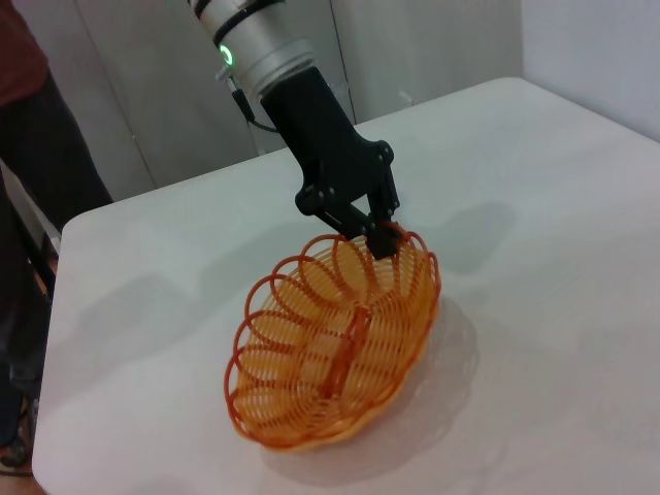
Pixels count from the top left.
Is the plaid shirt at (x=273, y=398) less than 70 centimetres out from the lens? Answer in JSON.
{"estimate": null}
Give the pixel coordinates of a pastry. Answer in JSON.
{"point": null}
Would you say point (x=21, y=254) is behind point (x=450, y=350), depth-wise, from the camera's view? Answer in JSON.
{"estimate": true}
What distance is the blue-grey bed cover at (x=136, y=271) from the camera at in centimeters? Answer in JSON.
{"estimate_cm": null}
